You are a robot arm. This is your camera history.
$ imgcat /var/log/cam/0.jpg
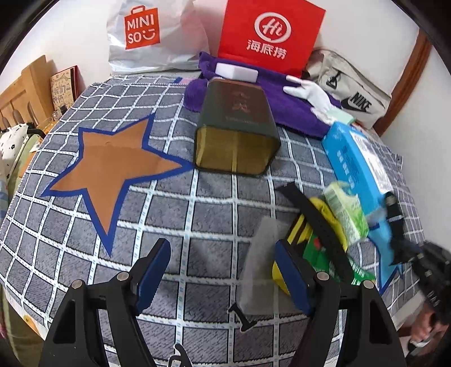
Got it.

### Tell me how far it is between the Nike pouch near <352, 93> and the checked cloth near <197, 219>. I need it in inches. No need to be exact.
21 in

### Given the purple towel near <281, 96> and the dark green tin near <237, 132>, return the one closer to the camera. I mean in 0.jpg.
the dark green tin

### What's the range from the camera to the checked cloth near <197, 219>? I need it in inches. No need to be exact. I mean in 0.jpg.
6 in

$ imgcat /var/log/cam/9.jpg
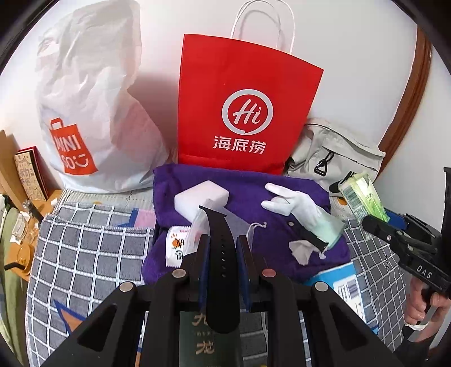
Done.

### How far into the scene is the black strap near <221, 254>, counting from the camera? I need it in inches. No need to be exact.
4 in

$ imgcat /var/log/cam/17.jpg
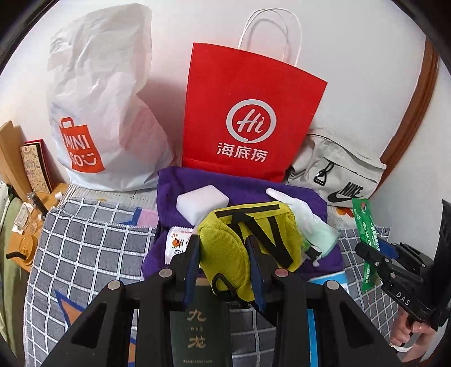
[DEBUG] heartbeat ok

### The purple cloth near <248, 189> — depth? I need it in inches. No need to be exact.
14 in

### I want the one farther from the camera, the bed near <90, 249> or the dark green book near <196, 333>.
the bed

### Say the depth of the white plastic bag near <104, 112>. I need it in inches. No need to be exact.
6 in

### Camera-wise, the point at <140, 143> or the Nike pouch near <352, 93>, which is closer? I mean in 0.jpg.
the point at <140, 143>

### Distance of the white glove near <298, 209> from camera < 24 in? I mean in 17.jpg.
yes

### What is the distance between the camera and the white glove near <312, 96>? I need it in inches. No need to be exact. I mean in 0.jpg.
12 in

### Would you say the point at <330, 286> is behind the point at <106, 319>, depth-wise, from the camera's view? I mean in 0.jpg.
no

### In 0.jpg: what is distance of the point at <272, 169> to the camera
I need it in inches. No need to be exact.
8 in

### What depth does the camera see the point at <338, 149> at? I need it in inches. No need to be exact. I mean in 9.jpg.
13 in

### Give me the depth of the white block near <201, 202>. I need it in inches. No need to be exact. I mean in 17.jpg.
11 in

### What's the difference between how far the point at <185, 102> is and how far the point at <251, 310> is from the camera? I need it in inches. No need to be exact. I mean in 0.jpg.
4 in

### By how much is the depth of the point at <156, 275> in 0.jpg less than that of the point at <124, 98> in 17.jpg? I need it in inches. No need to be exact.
3 in

